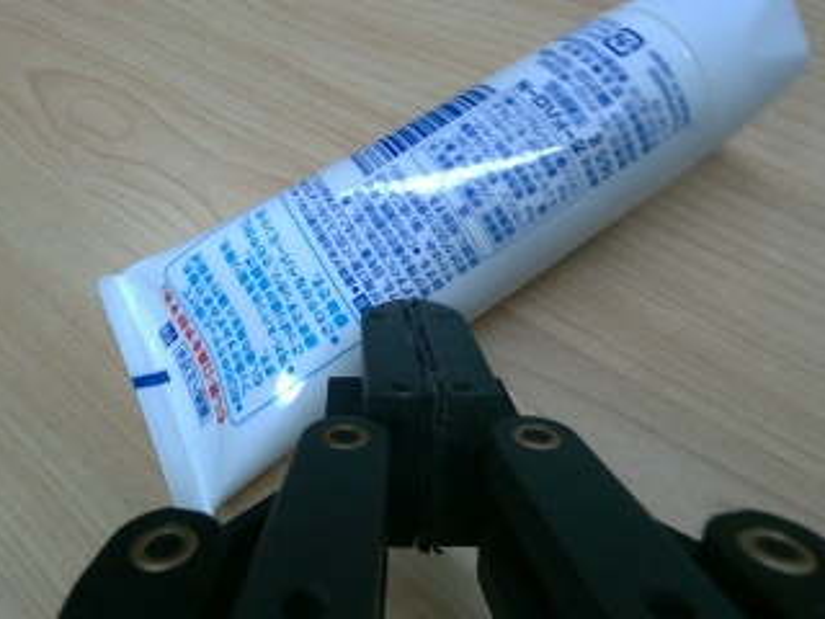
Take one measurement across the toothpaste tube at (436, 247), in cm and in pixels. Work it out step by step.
Physical size ≈ 16.2 cm
Endpoints: (140, 404), (806, 53)
Apparent size = √((806 - 140)² + (404 - 53)²) = 753 px
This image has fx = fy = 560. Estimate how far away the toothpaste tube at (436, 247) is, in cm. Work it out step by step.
Depth = focal length · physical size / apparent size = 560 · 16.2 / 753 = 12.0 cm
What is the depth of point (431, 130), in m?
0.119
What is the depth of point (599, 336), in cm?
12.4
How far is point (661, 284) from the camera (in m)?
0.128
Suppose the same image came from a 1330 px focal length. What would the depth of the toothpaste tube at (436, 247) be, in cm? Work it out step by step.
Depth = focal length · physical size / apparent size = 1330 · 16.2 / 753 = 28.6 cm
